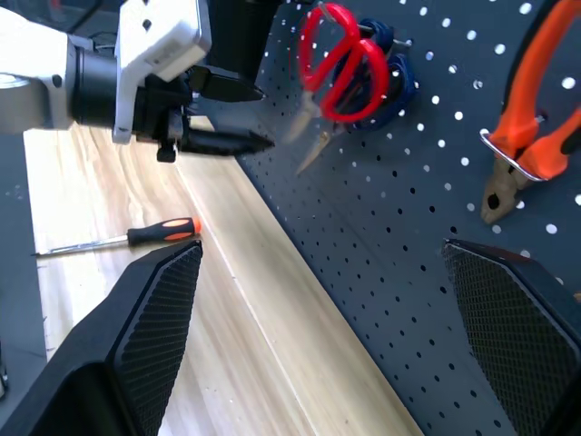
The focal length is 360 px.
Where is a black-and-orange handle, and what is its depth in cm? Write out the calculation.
Location: (178, 229)
Endpoints: (127, 238), (201, 225)
Apparent size = sqrt((201 - 127)**2 + (238 - 225)**2) = 75 px
Physical size ~ 8.6 cm
Depth = focal length * physical size / apparent size = 360 * 8.6 / 75 = 41.3 cm
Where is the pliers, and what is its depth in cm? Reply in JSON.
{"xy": [527, 161], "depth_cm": 19.6}
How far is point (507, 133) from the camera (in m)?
0.203
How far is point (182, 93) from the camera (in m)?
0.236
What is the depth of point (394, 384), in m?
0.368
